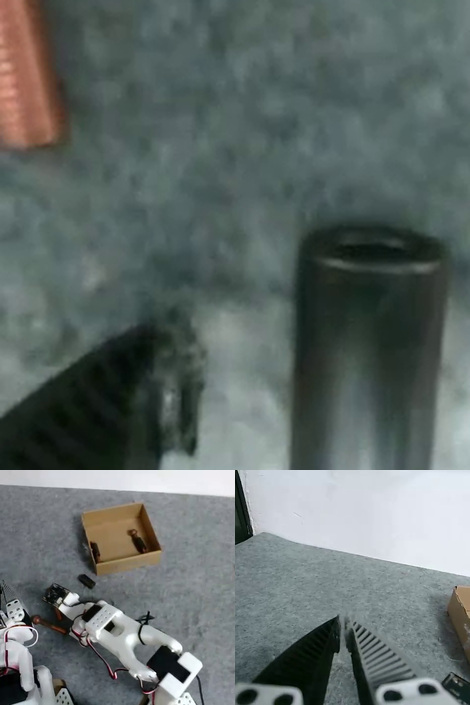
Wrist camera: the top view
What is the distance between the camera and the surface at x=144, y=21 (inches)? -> Roughly 4.2 inches
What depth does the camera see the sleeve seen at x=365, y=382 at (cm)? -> Roughly 10.8 centimeters
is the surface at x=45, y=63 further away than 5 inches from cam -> No
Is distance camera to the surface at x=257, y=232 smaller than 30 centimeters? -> Yes
